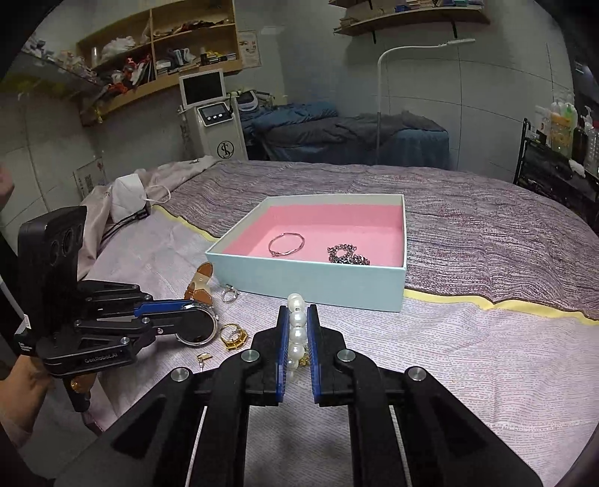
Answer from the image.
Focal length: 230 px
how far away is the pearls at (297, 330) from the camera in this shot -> The pearls at (297, 330) sits about 4.8in away.
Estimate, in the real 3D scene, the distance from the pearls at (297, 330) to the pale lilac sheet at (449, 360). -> 4.6in
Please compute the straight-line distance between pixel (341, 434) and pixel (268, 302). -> Around 5.6in, point to point.
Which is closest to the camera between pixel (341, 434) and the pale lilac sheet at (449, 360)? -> Pixel (341, 434) sits closer.
